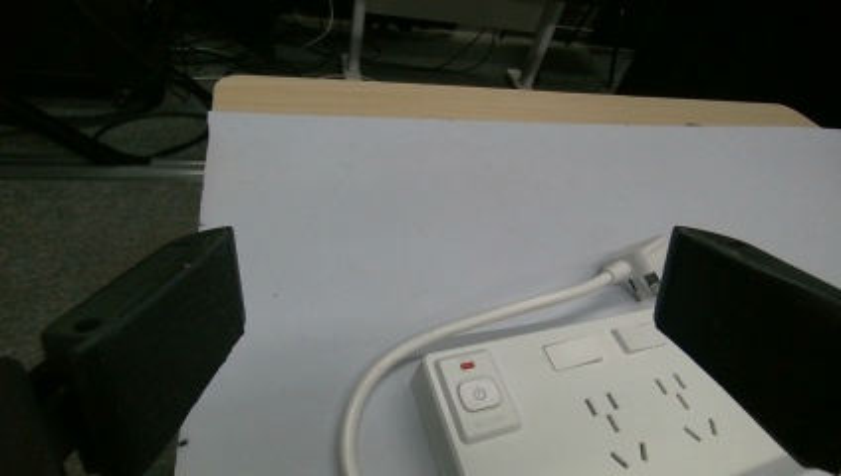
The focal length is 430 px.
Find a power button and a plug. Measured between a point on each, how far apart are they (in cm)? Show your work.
Power button: at (480, 395), depth: about 18.9 cm
Plug: at (635, 264), depth: about 26.7 cm
Difference across the image: about 11.9 cm
Depth difference = 26.7 - 18.9 = 7.8 cm
Total distance = sqrt(difference across the image^2 + depth difference^2) = sqrt(11.9^2 + 7.8^2) = 14.2 cm
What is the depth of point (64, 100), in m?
1.254
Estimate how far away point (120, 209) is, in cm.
106.5
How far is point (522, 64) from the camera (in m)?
1.911
